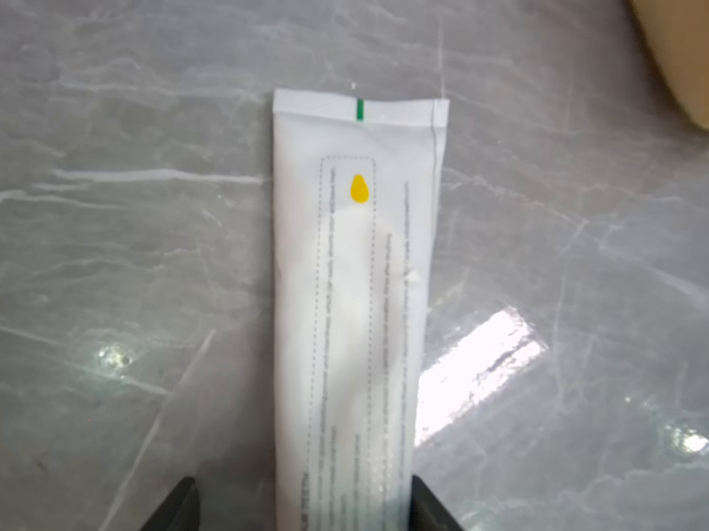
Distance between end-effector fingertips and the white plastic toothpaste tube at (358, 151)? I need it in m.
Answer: Close to 0.089 meters.
